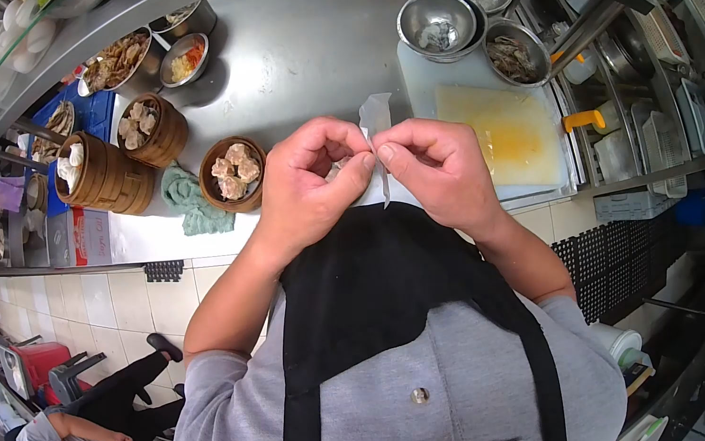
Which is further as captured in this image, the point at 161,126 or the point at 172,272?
the point at 172,272

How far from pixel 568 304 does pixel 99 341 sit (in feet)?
8.666

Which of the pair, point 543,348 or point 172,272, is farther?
point 172,272

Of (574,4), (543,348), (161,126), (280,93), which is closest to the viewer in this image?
(543,348)

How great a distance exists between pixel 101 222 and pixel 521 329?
142.7 centimetres

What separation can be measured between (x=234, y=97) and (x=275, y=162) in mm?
490

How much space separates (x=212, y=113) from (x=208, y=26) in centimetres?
26.1

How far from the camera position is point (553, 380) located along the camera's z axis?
0.519ft

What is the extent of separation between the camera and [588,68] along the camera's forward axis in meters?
1.000

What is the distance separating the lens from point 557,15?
1100mm

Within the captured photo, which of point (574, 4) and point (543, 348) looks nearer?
point (543, 348)

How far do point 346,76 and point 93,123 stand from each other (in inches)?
51.33

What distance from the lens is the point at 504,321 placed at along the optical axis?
205mm

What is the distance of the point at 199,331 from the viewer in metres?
0.300

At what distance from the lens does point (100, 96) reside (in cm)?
92.7

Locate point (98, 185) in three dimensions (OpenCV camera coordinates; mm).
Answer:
(-493, -56, 404)

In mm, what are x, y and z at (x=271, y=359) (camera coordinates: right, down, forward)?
(-64, 114, 211)

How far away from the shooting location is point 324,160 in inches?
10.23

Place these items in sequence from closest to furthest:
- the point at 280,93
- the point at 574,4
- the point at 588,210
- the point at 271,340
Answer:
the point at 271,340 < the point at 280,93 < the point at 574,4 < the point at 588,210

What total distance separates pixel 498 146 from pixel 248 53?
61.2 cm

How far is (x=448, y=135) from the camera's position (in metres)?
0.209

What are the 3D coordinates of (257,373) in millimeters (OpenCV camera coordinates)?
(-74, 124, 202)

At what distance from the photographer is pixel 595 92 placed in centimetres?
129.7
